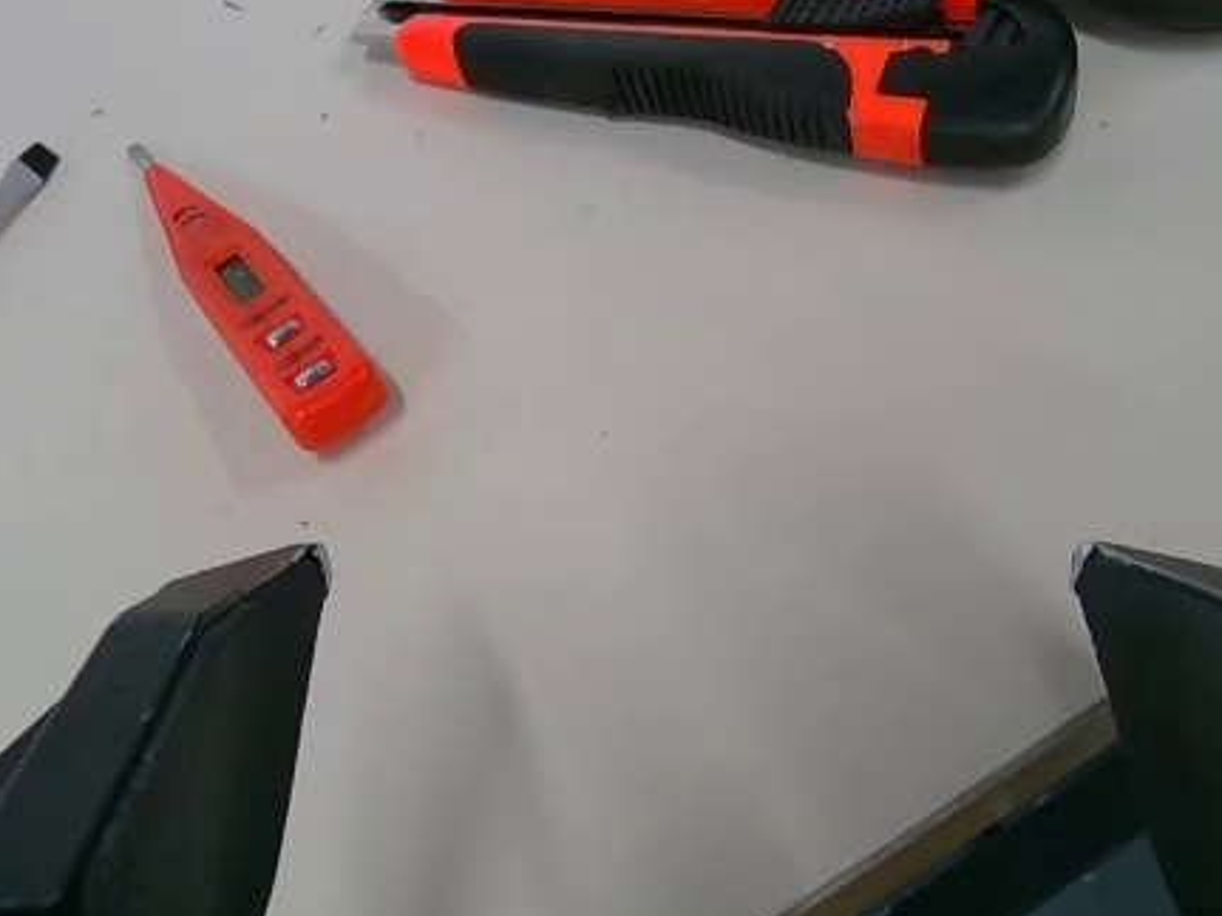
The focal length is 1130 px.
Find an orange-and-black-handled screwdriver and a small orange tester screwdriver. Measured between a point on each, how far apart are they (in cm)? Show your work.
Orange-and-black-handled screwdriver: pixel (880, 66), depth ≈ 17.7 cm
Small orange tester screwdriver: pixel (293, 350), depth ≈ 17.9 cm
Gap across the image ≈ 10.3 cm
Depth gap = 17.9 - 17.7 = 0.2 cm
Distance = sqrt(gap across the image^2 + depth gap^2) = sqrt(10.3^2 + 0.2^2) = 10.3 cm
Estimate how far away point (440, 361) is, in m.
0.183
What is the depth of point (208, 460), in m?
0.183
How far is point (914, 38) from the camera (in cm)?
17.9
